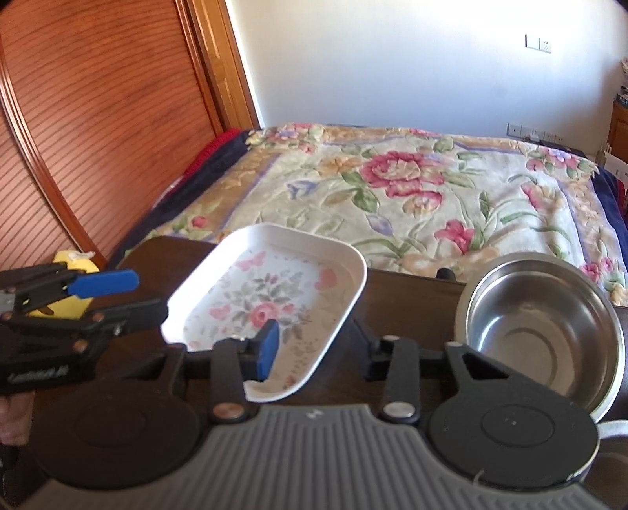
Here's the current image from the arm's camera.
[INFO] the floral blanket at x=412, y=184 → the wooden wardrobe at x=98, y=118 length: 92.4 cm
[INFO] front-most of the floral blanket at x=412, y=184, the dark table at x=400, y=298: The dark table
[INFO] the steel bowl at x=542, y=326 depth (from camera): 16.0 cm
